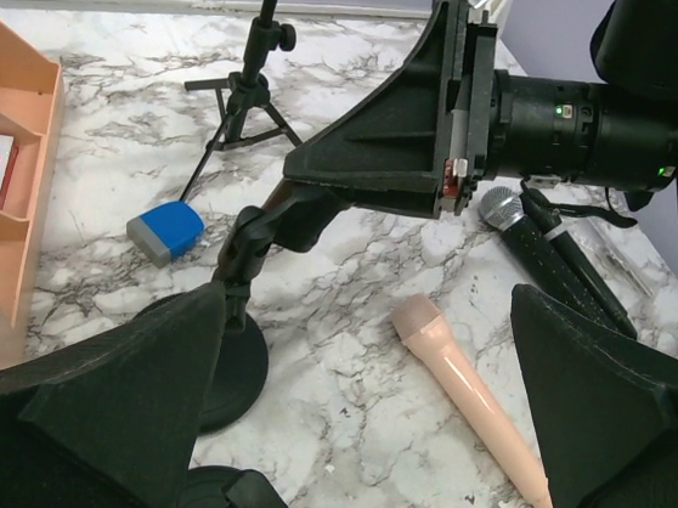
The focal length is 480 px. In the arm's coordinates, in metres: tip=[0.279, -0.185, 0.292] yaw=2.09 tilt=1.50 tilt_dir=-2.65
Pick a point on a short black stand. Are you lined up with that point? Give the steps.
Short black stand: pixel (243, 359)
Where the gripper would land if lowered vertically: (227, 457)
Offset right in the image ≈ -0.004 m
Offset up in the image ≈ 0.068 m
Image right, in the arm's axes = (cos(yaw), sin(yaw)) = (cos(2.09), sin(2.09)) = (-0.496, 0.868)
Image up, in the arm's axes = (-sin(yaw), cos(yaw)) = (-0.868, -0.496)
Move = offset right * image right + offset up * image up = -0.004 * (-0.496, 0.868) + 0.068 * (-0.868, -0.496) = (-0.057, -0.037) m
Goal = tip + move = (0.279, -0.185) + (-0.057, -0.037) = (0.222, -0.222) m
Distance to move = sqrt((-0.057)^2 + (-0.037)^2) = 0.068 m
Lined up (within 0.02 m)? 0.068 >= 0.02, so no
